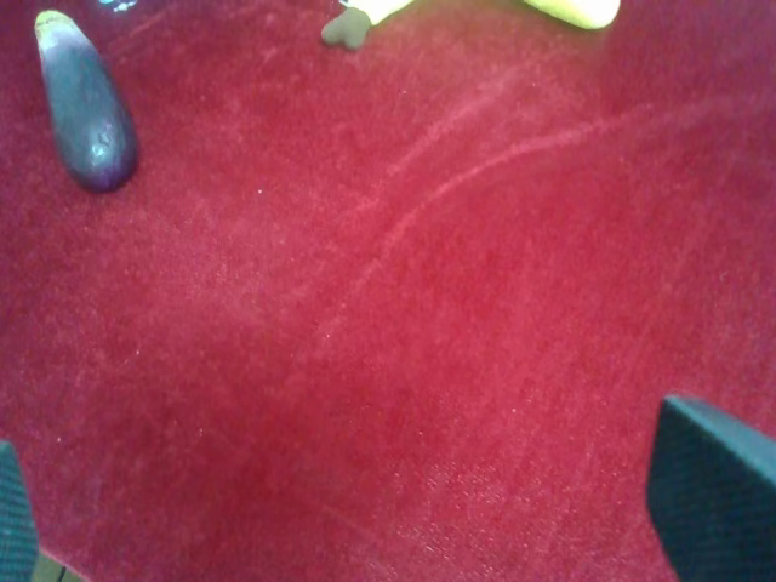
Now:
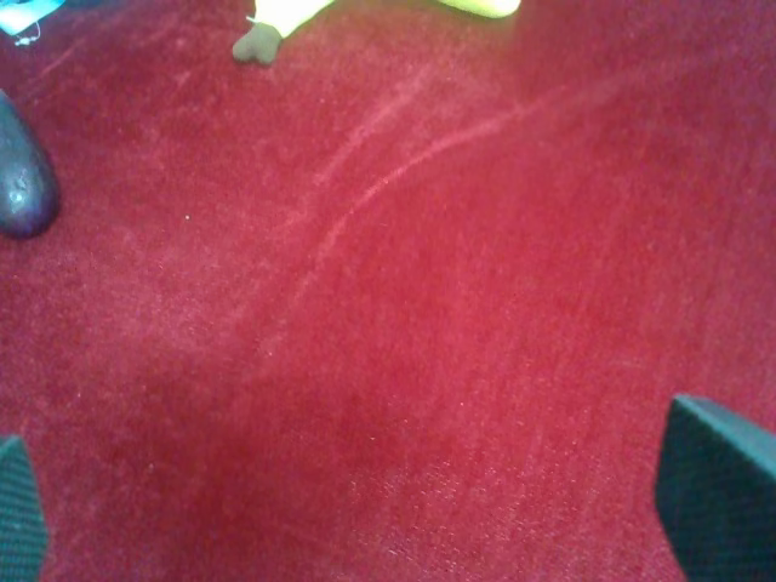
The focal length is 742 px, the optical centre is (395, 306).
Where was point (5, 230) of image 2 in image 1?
[83, 182]
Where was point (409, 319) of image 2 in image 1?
[469, 319]
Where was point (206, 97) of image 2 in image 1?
[291, 75]
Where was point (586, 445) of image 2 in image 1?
[636, 468]
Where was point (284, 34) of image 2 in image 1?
[374, 21]
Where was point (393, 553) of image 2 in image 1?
[430, 549]
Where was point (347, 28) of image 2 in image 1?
[436, 22]
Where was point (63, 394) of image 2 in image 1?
[122, 350]
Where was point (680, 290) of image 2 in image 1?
[748, 325]
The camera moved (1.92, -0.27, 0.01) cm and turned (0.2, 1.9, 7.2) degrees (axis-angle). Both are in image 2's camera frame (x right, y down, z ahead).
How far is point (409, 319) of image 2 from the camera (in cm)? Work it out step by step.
In image 1: (469, 319)
Lens distortion: small
Without the rotation = (469, 319) rotated by (-0.2, -1.9, -7.2) degrees = (445, 314)
Shift in x = 445 - 409 = 36 px
Pixels from centre = 445 - 395 = 50 px
Depth = (focal length * move right - pixels from centre * move ahead) / shift = (742 * 1.92 - 50 * 0.01) / 36 = (1424.64 - 0.5) / 36 = 1424.14 / 36 = 39.6 cm
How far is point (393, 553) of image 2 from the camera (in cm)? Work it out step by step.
In image 1: (430, 549)
Lens distortion: small
Without the rotation = (430, 549) rotated by (-0.2, -1.9, -7.2) degrees = (436, 547)
Shift in x = 436 - 393 = 43 px
Pixels from centre = 436 - 395 = 41 px
Depth = (focal length * move right - pixels from centre * move ahead) / shift = (742 * 1.92 - 41 * 0.01) / 43 = (1424.64 - 0.41) / 43 = 1424.23 / 43 = 33.1 cm
